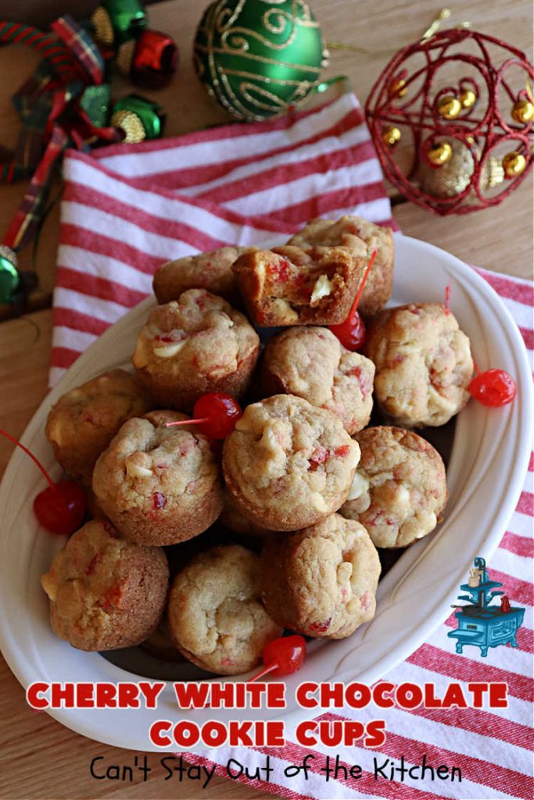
Operator: Depth estimate for the maraschino cherry with stem seen at [489, 380], please. Answer in cm.
Robot: 44.1
Operator: what's the real distance pixel [468, 457] to the cherry white chocolate cookie cup seen at [288, 463]
Answer in cm.
Robot: 8.2
Operator: depth from camera for the green jingle bell seen at [137, 119]
Answer in cm.
Robot: 53.0
Operator: Which object, the red jingle bell seen at [148, 59] or the cherry white chocolate cookie cup seen at [288, 463], has more distance to the camera?
Robot: red jingle bell
Operator: What's the range from the camera to pixel [296, 409]? Answer in cm.
Robot: 40.4
Operator: Estimate how far from the lens pixel [253, 37] is. Answer in cm.
Robot: 49.4
